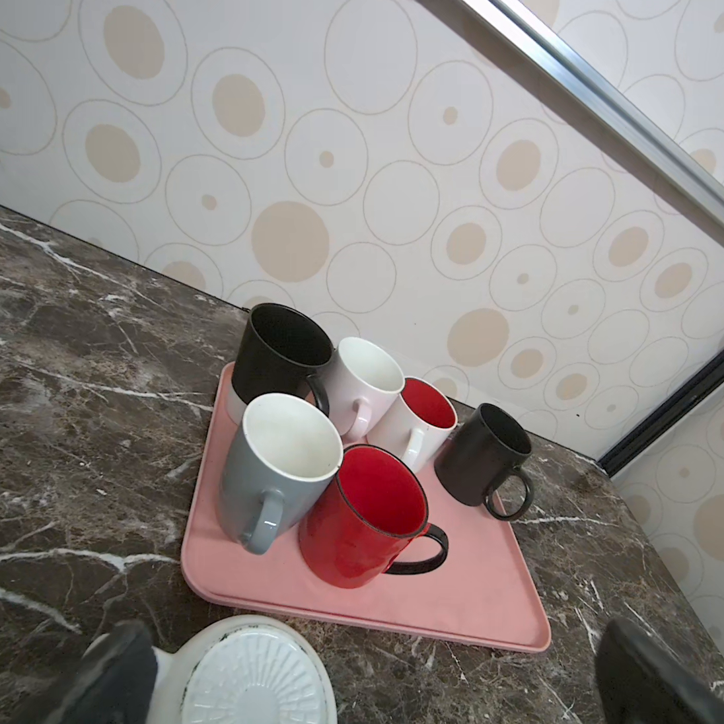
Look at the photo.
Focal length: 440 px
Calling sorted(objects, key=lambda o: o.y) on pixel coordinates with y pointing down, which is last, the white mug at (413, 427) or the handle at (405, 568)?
The handle
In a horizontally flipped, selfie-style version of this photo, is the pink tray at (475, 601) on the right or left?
Left
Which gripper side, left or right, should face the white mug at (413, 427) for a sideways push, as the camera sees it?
Right
